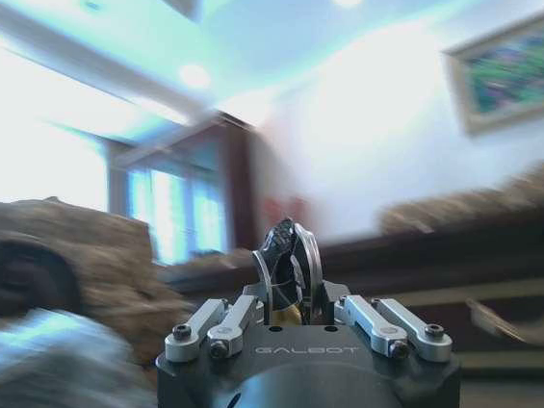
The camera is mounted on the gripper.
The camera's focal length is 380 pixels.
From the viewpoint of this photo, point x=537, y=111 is 218 cm away.
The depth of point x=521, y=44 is 227 cm.
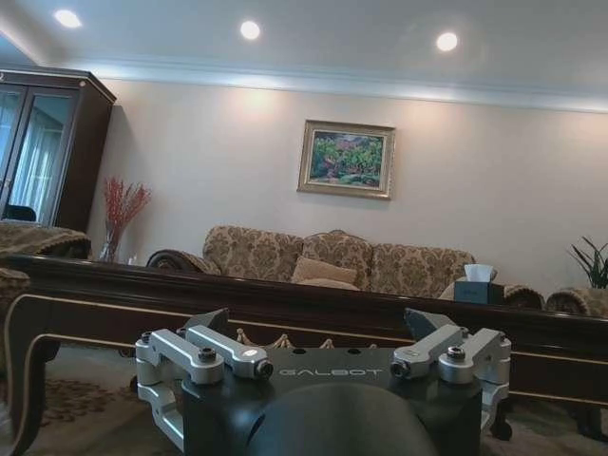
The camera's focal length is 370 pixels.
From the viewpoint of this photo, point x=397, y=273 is 273 cm away.
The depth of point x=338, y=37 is 299 cm.
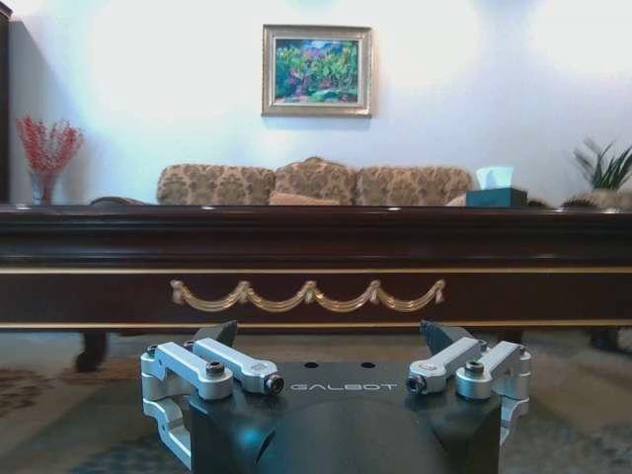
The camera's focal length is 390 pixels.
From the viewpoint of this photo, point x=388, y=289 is 66 cm away.
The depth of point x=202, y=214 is 61 cm.
